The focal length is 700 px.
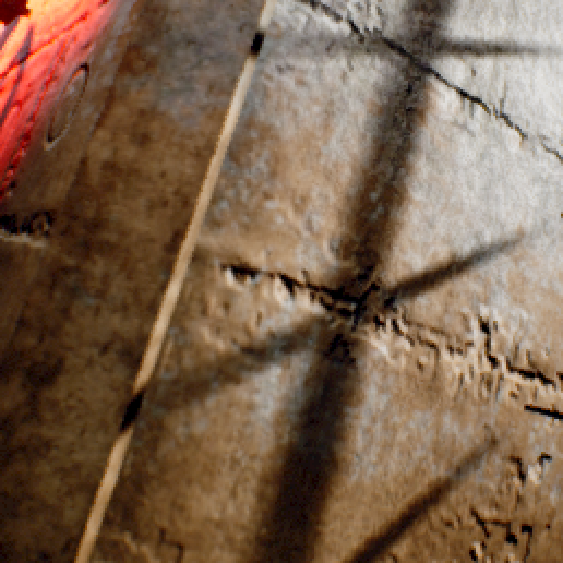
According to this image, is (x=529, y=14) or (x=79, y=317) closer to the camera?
(x=79, y=317)

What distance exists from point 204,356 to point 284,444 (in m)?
0.14

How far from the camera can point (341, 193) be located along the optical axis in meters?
0.84

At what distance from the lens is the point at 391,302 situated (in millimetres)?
897

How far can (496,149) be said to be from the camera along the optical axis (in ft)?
3.23

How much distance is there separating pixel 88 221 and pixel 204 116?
0.54 ft

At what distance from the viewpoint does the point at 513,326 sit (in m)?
1.03

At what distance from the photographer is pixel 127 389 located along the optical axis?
73 centimetres

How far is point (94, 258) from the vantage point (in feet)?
2.48

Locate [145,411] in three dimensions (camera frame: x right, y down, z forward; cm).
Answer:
(-13, 12, 75)

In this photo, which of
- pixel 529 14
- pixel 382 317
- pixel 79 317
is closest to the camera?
pixel 79 317

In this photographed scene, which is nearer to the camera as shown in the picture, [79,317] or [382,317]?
[79,317]

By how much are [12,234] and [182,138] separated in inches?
12.2

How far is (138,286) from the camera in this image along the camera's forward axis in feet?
2.44

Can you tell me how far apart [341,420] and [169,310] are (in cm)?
26

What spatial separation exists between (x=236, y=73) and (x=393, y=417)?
0.47 meters

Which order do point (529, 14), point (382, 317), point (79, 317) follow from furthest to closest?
1. point (529, 14)
2. point (382, 317)
3. point (79, 317)

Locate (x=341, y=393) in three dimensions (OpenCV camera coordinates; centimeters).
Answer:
(8, 13, 86)

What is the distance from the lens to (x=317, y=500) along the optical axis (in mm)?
857

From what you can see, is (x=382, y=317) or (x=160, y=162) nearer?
(x=160, y=162)

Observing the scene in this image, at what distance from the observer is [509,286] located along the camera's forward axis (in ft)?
3.33

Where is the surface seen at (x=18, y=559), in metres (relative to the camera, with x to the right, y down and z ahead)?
(-0.23, 0.25, 0.72)

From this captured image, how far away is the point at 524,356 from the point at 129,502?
1.96 feet
